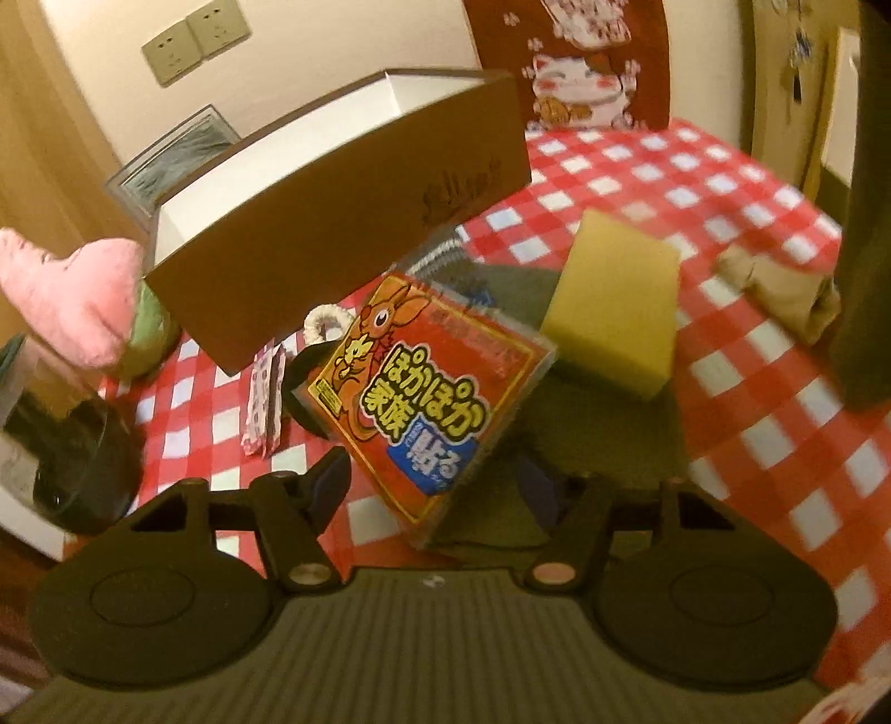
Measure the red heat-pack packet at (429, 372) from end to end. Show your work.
True span ≈ 10.4 cm
Endpoints: (363, 466), (476, 306)
Span in the image = √((476 − 363)² + (466 − 306)²) = 196 px
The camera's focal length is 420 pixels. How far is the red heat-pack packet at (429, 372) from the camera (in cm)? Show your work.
Distance = focal length × true span ÷ span in the image = 420 × 10.4 ÷ 196 = 22.3 cm
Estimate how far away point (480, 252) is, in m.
0.336
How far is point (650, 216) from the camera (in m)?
0.309
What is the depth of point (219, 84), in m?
0.490
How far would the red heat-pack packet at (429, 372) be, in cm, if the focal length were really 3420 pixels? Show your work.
Distance = focal length × true span ÷ span in the image = 3420 × 10.4 ÷ 196 = 181.5 cm
